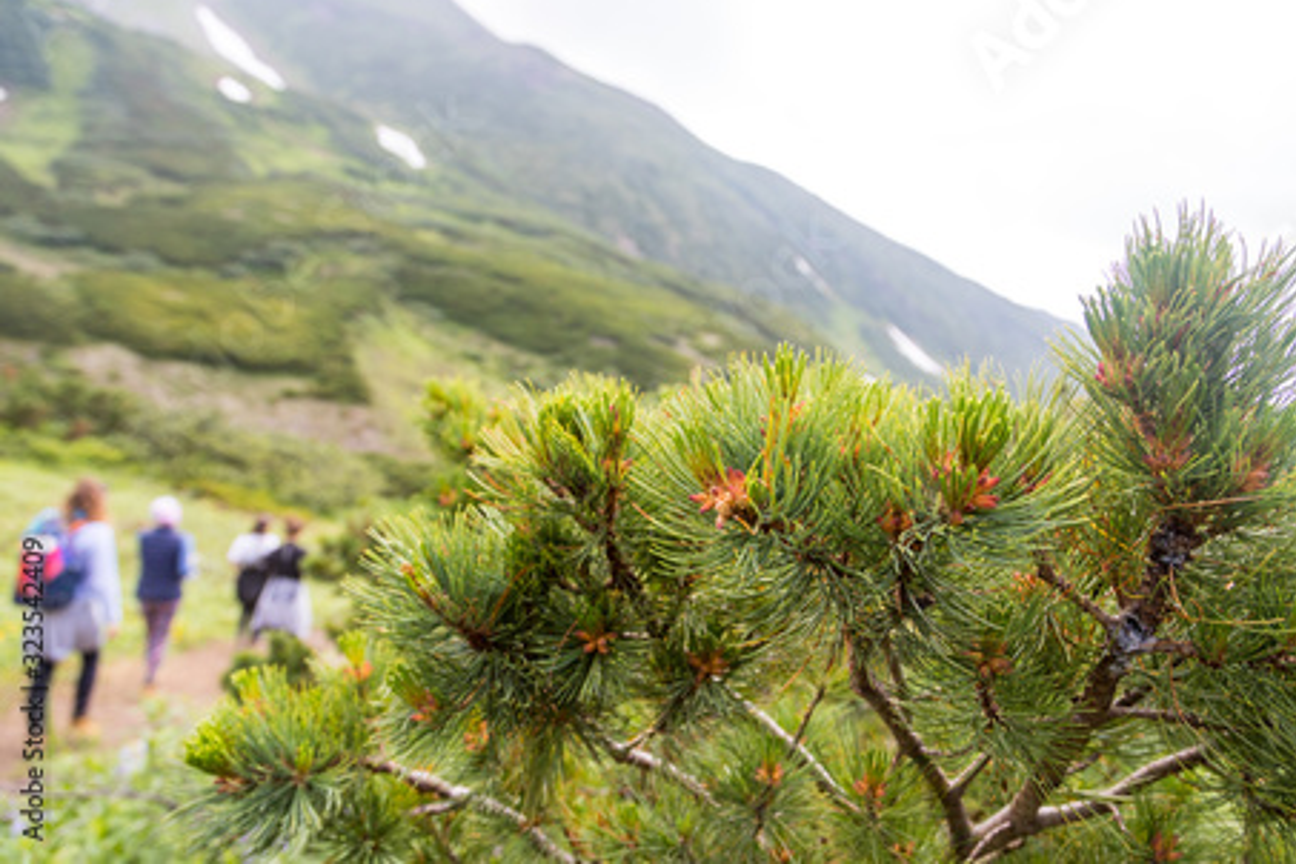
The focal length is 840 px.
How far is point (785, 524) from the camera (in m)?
1.333
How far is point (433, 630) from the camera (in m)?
1.505
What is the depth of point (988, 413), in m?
1.319
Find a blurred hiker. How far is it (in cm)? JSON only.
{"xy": [87, 599], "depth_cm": 466.7}
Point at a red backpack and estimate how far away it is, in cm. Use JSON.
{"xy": [47, 565], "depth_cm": 465.2}
